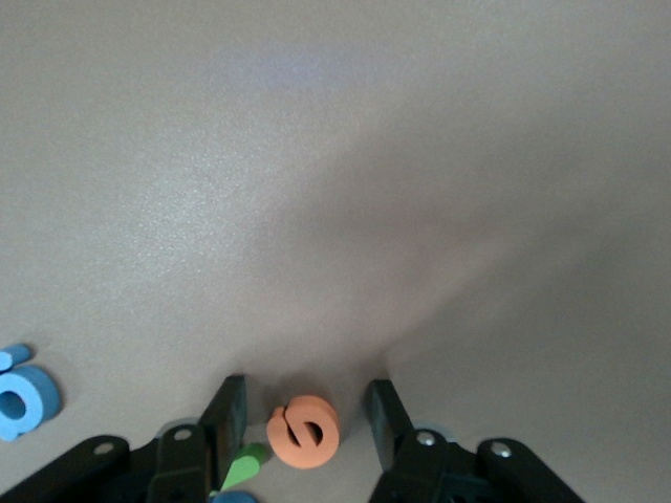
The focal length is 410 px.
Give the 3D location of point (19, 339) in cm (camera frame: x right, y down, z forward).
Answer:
(-12.5, 3.4, 15.8)

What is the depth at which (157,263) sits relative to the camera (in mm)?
151

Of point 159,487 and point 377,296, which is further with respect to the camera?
point 377,296

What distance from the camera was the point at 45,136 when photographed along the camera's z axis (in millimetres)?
147

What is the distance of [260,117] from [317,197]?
0.03 metres

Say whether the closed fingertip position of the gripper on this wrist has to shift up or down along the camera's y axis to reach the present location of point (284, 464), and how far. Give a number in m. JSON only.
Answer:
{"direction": "down", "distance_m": 0.023}

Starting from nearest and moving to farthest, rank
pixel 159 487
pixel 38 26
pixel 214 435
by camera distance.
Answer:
pixel 159 487, pixel 214 435, pixel 38 26

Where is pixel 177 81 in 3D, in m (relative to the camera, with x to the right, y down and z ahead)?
(-0.057, -0.061, 0.142)

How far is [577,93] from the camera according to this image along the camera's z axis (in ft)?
0.44

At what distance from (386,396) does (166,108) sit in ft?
0.42

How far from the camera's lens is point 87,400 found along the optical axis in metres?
0.16

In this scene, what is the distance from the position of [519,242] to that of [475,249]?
1.6cm

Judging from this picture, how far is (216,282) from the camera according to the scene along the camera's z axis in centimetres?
15.0

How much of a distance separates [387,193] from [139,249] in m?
0.09

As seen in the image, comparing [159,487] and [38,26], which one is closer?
[159,487]

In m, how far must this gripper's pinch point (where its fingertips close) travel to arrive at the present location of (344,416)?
0.02

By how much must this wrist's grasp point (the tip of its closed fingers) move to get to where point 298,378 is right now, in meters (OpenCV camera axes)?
(-0.004, -0.012, -0.011)

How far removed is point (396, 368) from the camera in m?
0.15

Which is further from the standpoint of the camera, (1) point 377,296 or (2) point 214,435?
(1) point 377,296

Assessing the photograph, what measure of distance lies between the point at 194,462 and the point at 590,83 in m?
0.17

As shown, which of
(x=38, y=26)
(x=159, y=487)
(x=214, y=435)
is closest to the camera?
(x=159, y=487)

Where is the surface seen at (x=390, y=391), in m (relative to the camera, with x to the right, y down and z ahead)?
(0.019, 0.049, 0.143)

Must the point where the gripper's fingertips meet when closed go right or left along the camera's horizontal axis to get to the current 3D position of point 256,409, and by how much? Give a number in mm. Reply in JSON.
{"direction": "left", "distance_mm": 21}

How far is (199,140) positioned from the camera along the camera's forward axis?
144 mm

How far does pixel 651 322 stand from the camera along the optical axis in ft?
0.47

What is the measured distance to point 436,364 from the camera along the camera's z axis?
0.15 meters

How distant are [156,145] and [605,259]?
0.17 metres
